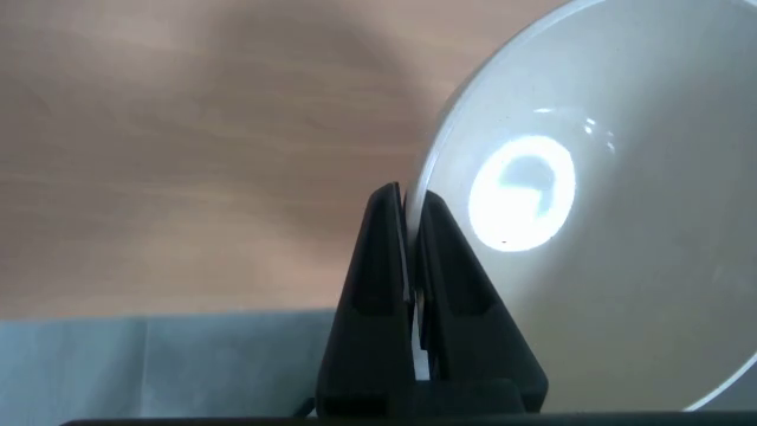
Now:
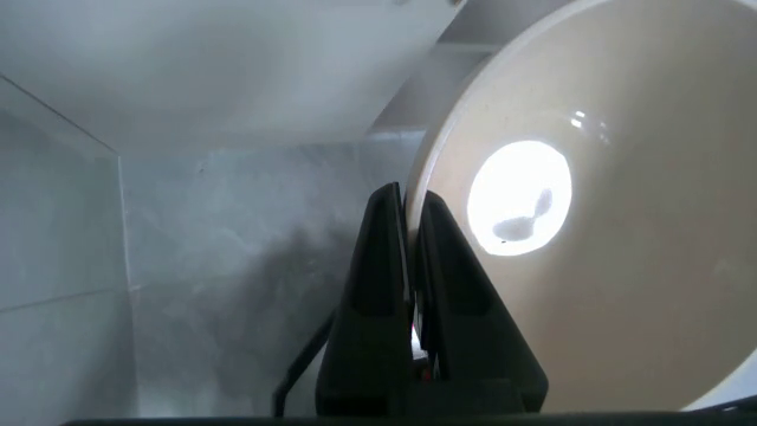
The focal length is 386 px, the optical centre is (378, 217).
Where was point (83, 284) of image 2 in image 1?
[108, 395]
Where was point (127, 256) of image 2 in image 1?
[143, 357]
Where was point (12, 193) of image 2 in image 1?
[78, 340]
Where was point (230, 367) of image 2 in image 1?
out of view
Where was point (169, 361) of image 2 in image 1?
out of view
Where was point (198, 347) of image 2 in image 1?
out of view
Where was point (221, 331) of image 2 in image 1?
out of view
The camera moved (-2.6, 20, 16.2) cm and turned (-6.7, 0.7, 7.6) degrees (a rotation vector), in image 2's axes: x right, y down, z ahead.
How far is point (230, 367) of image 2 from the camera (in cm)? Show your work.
In image 1: out of view, so can't triangulate
Depth ≈ 72.9 cm
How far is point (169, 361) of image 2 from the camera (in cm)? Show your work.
In image 1: out of view, so can't triangulate
Depth ≈ 70.1 cm
